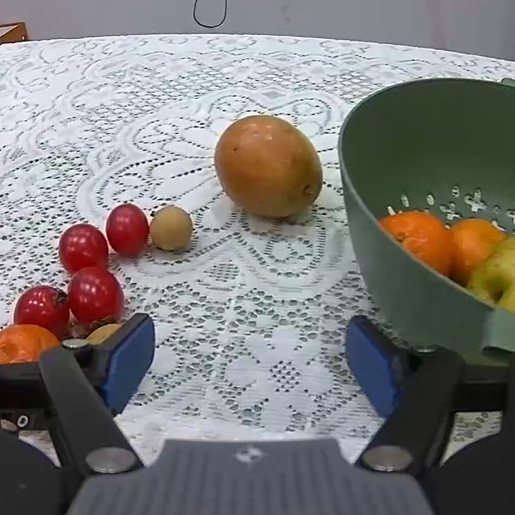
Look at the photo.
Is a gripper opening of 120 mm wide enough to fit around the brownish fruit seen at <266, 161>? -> yes
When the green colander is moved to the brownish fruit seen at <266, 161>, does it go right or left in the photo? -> left
